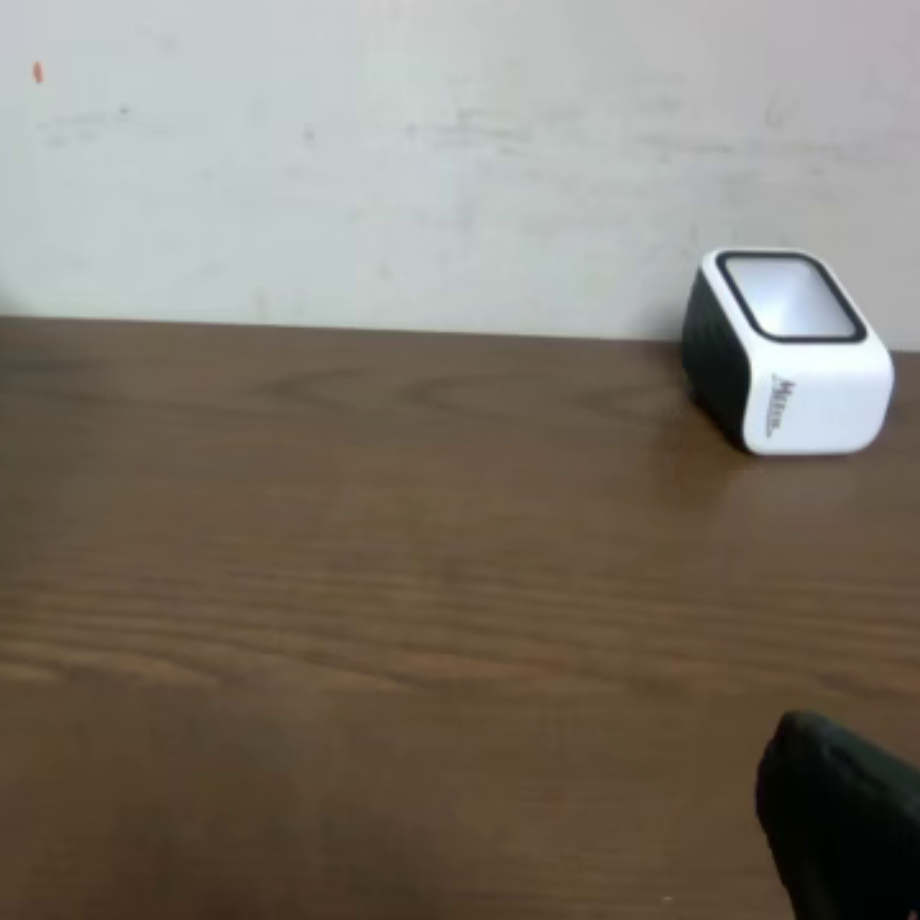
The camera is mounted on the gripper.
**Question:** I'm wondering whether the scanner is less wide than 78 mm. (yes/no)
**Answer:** no

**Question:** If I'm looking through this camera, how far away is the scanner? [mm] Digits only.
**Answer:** 464

